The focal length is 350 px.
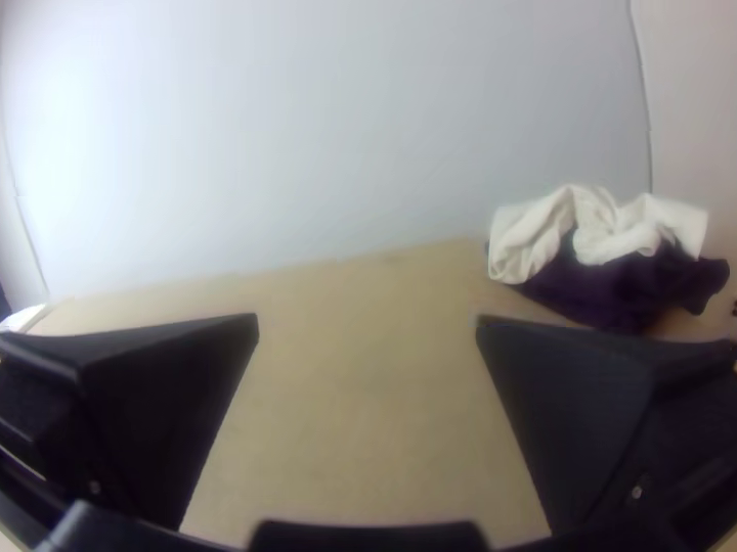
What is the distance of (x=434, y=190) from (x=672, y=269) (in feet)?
1.547

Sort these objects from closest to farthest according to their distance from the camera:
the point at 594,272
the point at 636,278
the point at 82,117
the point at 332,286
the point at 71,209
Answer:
the point at 636,278 → the point at 594,272 → the point at 332,286 → the point at 82,117 → the point at 71,209

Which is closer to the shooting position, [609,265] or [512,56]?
[609,265]

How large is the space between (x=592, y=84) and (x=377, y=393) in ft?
2.233

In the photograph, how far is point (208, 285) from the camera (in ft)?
1.980

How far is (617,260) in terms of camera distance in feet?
0.790

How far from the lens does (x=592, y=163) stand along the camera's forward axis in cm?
58.2

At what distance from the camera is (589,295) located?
263 millimetres

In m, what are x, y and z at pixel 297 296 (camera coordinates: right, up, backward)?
(-0.102, -0.031, -0.498)

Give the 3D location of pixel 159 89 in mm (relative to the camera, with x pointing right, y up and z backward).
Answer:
(-455, 386, -577)

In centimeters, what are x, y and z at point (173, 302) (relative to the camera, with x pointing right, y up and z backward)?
(-35.1, -5.6, -56.6)

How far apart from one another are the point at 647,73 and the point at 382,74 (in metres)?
0.589

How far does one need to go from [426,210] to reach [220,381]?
0.605 m

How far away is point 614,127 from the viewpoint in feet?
1.789

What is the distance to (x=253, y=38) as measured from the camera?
530 millimetres

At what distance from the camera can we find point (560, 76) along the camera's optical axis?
51.8cm

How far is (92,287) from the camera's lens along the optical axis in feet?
2.699

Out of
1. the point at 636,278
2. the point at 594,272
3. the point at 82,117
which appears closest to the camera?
the point at 636,278

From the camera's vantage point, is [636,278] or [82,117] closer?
[636,278]

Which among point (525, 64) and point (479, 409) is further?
point (525, 64)

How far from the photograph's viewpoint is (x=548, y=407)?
7.1 centimetres

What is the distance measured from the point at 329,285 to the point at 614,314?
1.239 feet

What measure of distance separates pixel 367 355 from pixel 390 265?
210 millimetres
